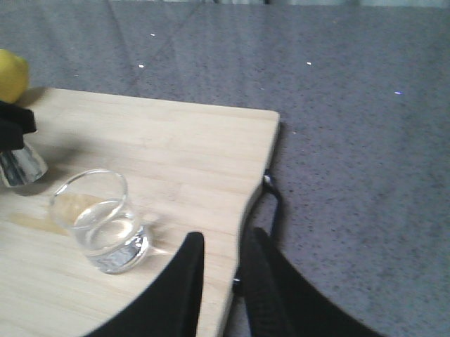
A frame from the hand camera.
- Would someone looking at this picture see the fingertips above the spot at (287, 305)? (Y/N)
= Y
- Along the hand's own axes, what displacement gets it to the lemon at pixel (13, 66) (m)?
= left by 0.236; up by 0.034; forward by 0.306
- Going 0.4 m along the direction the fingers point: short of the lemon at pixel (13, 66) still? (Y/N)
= N
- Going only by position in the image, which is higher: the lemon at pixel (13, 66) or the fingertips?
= the lemon at pixel (13, 66)
